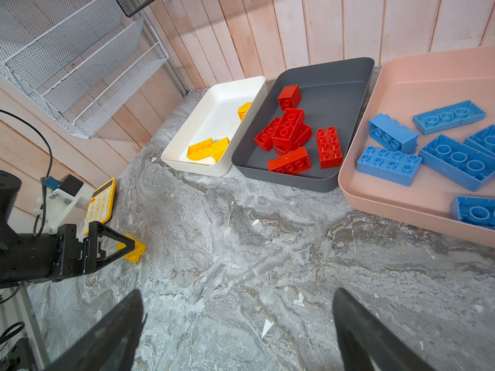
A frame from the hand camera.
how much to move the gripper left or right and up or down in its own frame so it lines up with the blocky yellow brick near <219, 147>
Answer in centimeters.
Left by 3.1 centimeters / down by 4.6 centimeters

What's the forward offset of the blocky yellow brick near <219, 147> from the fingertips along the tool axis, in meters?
0.349 meters

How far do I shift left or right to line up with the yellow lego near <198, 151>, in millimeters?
Left by 81 millimeters

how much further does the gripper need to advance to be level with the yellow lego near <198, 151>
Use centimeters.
39.0 centimeters

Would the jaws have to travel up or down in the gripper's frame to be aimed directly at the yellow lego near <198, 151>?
Down

